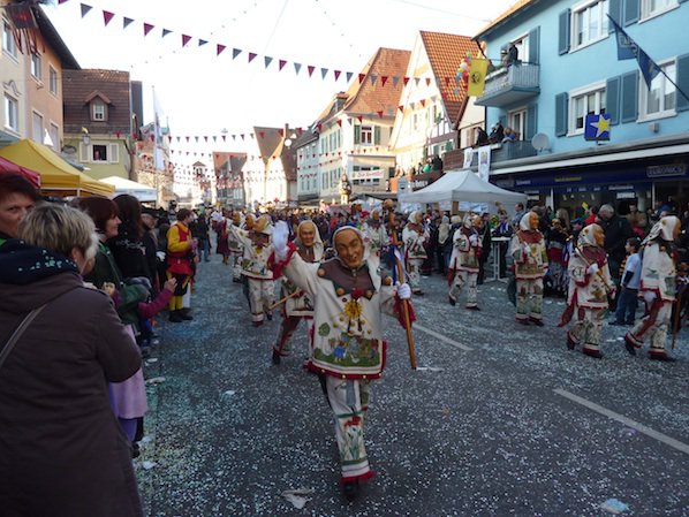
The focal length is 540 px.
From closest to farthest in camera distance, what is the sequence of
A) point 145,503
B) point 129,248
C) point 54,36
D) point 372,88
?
point 145,503, point 129,248, point 54,36, point 372,88

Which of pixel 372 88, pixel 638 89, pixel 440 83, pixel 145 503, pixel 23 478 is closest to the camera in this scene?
pixel 23 478

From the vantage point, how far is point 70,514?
6.09ft

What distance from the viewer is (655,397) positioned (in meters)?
5.48

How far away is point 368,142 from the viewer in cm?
4421

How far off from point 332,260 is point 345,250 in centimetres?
19

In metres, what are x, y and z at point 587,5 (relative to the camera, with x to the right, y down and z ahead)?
(8.03, -8.39, 17.87)

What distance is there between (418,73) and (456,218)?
18658 mm

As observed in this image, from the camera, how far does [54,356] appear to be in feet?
5.91

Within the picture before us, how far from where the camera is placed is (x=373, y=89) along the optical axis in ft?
140

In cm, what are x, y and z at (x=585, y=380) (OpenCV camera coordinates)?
(269, 136, 602)

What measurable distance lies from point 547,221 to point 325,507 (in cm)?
1175

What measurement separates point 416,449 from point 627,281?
6.11 m

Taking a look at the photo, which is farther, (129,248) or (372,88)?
(372,88)

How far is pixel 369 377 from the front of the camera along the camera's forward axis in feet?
12.1

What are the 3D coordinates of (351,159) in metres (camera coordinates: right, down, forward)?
(0.59, -7.78, 42.40)

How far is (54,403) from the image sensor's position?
183 centimetres

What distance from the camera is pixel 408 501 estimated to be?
11.5ft

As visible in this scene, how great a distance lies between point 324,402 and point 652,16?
50.7 ft

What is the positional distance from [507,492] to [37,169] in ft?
27.3

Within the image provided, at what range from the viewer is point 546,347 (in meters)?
7.55

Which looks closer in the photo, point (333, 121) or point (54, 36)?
point (54, 36)

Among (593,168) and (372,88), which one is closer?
(593,168)
